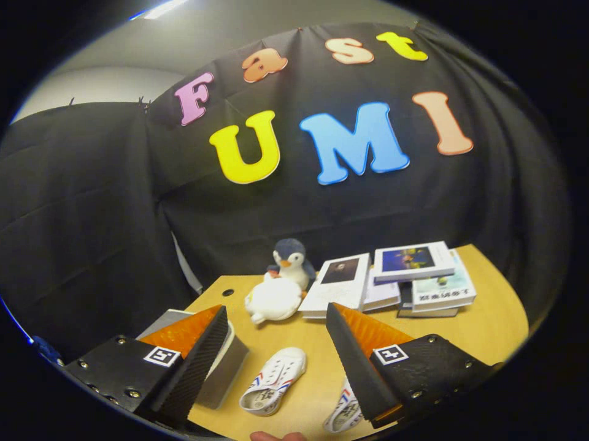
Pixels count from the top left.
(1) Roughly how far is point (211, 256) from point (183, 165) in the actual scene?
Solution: The estimated distance from point (183, 165) to point (211, 256) is 61.6 cm.
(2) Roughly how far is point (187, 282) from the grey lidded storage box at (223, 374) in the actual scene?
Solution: The estimated distance from the grey lidded storage box at (223, 374) to point (187, 282) is 102.6 cm.
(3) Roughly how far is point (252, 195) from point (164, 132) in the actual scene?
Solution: The estimated distance from point (164, 132) to point (252, 195) is 81.8 cm.
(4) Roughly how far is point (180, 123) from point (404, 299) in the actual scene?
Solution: The estimated distance from point (404, 299) to point (180, 123) is 137.6 cm.
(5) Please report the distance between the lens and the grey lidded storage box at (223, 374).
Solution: From the viewpoint of this photo, the grey lidded storage box at (223, 374) is 28.4 cm away.
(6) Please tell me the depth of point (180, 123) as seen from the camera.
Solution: From the lens, point (180, 123) is about 90.2 cm away.
